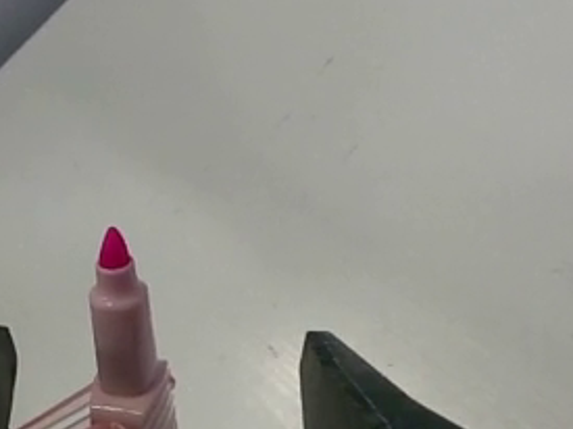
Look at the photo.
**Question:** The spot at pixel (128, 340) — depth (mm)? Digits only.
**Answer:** 144

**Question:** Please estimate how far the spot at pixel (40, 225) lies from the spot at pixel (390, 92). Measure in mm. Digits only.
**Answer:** 296

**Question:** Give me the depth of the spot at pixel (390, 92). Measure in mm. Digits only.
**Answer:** 603

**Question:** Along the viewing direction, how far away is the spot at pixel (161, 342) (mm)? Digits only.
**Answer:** 560

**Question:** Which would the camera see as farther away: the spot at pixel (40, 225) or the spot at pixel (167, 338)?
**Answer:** spot at pixel (40, 225)

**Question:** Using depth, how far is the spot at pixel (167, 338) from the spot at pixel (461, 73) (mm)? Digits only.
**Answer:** 274

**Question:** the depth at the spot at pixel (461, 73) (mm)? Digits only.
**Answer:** 590

